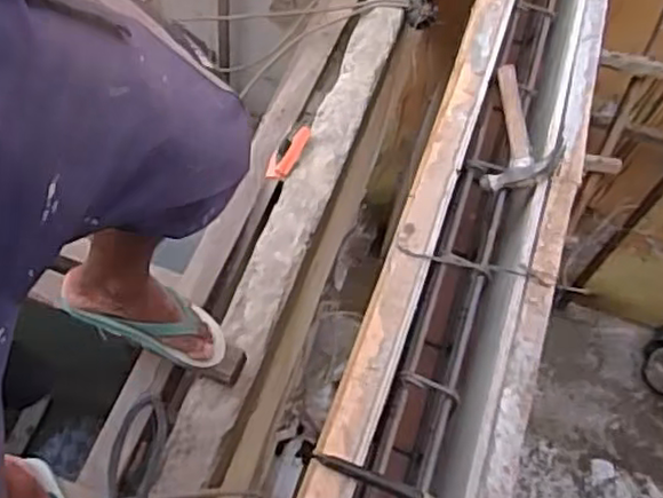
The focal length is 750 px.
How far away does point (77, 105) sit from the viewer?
56.3 cm

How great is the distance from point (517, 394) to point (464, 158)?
0.319 meters

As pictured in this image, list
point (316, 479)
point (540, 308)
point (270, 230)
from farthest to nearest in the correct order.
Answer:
point (270, 230) → point (540, 308) → point (316, 479)

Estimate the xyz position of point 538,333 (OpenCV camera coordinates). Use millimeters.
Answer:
(240, 94, 905)

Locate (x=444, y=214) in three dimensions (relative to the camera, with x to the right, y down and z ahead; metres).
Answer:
(0.143, -0.047, 0.965)

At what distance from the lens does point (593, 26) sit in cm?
118.6

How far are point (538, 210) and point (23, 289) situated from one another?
665 mm

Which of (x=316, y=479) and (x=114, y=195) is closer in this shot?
(x=114, y=195)

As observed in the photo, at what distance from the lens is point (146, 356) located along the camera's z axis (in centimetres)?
134.2

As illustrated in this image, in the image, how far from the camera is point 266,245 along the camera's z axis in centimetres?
142.9

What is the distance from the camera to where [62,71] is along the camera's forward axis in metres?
0.544

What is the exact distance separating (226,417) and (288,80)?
0.827 metres

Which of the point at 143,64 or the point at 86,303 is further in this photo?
the point at 86,303

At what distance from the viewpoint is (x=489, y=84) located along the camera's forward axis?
3.593 feet

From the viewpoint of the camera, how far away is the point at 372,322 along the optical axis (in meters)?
0.886

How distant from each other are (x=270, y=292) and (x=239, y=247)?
17.8 cm

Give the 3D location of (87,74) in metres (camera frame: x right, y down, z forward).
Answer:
(-0.191, -0.136, 0.562)

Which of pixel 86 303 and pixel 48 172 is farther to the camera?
pixel 86 303

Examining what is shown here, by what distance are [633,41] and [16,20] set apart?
8.573 feet

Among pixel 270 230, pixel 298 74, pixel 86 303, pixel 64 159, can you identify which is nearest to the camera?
pixel 64 159

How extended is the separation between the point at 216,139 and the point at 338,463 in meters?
0.355

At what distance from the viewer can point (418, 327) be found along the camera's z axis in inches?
35.70

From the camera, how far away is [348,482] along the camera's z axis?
2.629 feet
